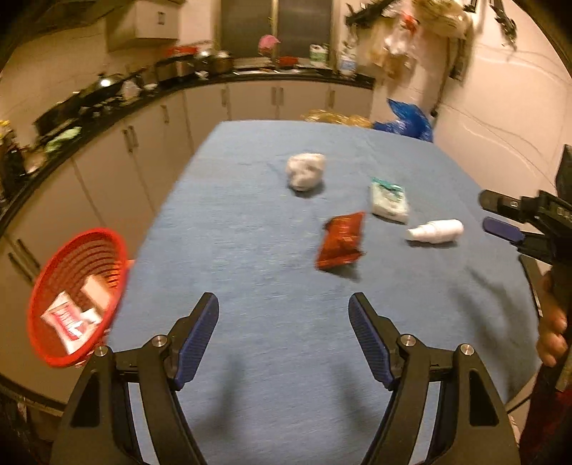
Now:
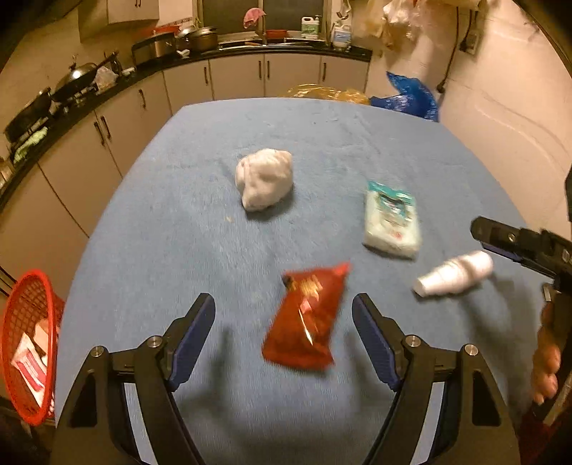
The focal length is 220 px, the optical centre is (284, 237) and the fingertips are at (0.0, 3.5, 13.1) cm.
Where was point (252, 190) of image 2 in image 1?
[301, 175]
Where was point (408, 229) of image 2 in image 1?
[400, 204]
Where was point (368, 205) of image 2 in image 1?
[373, 189]
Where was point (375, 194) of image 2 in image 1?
[376, 184]
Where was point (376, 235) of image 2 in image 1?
[379, 204]
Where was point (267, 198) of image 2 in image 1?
[310, 182]
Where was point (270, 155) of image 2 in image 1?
[311, 155]
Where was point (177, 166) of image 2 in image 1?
[232, 163]
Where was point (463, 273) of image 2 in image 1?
[440, 229]
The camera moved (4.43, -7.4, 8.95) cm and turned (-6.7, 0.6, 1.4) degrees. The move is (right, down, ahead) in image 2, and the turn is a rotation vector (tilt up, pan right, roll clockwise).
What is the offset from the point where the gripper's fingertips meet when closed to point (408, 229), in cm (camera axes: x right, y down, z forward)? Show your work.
In image 1: (400, 204)
Lens distortion: too large to triangulate
Estimated depth ≈ 17.7 cm
Right of the camera ≈ 11.3 cm
Down from the camera ≈ -0.7 cm
Offset = (right, down, depth) - fingertips = (11.3, -0.7, 17.7) - (0.0, 3.5, 13.1) = (11.3, -4.2, 4.6) cm
Would the fingertips close on that exact spot? no
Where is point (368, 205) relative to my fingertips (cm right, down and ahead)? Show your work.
In image 1: (373, 189)
Lens distortion: too large to triangulate
Estimated depth ≈ 19.3 cm
Right of the camera ≈ 7.9 cm
Down from the camera ≈ -3.0 cm
Offset = (right, down, depth) - fingertips = (7.9, -3.0, 19.3) - (0.0, 3.5, 13.1) = (7.9, -6.5, 6.2) cm
Would the fingertips close on that exact spot? no
